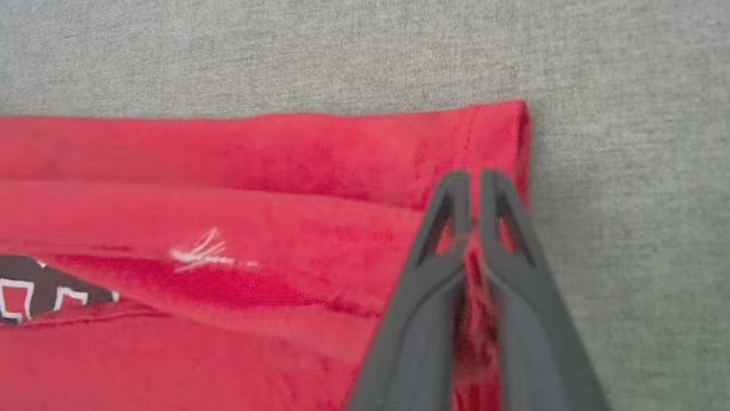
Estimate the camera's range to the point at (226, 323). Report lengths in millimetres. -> 168 millimetres.
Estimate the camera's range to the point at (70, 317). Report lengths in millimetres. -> 217 millimetres.
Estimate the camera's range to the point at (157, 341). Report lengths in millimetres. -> 196 millimetres.
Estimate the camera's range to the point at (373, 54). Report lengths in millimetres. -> 167 millimetres.
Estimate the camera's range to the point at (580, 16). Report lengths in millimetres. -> 135 millimetres.
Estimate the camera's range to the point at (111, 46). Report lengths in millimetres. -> 231 millimetres.
